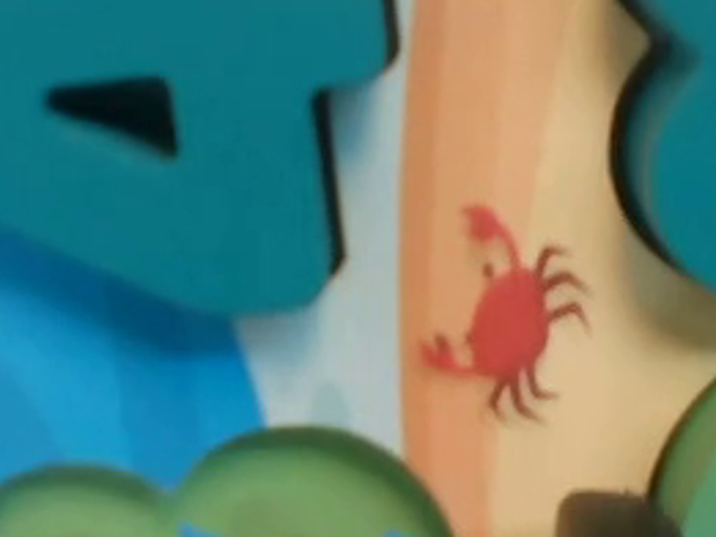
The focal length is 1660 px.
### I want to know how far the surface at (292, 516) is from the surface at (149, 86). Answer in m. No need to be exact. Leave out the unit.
0.04

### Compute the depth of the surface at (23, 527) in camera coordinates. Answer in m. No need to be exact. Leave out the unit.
0.12

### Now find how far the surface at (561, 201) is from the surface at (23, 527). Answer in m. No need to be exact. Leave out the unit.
0.05

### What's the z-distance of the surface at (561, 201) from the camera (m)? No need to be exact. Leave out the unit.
0.12

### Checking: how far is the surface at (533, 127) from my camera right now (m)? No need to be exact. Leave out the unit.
0.11

